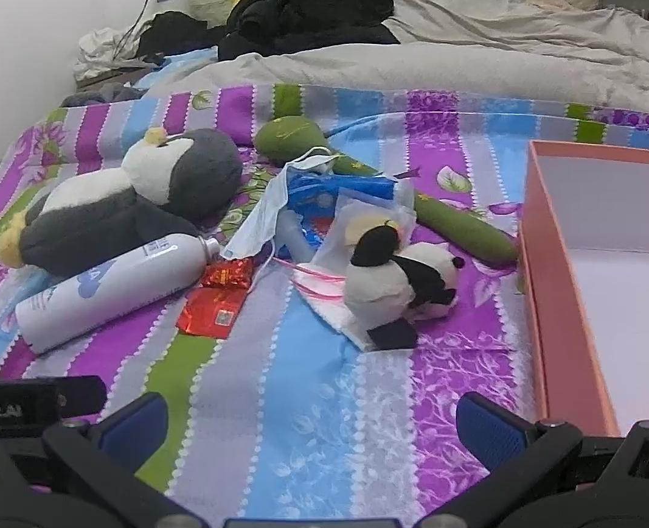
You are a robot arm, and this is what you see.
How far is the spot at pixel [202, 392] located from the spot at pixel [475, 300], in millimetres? The 3D distance between the spot at pixel [202, 392] and the spot at pixel [475, 300] comes to 248 mm.
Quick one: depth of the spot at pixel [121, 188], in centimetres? From the lens, the spot at pixel [121, 188] is about 49.3 cm away.
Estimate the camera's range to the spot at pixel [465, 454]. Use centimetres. The depth of the spot at pixel [465, 454] is 25.9 cm.
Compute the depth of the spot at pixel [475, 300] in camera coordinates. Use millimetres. From the lens, the spot at pixel [475, 300] is about 390 mm away.
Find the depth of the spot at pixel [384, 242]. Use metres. The depth of the spot at pixel [384, 242] is 0.341 m.
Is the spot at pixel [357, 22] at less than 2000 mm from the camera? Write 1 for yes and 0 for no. 1
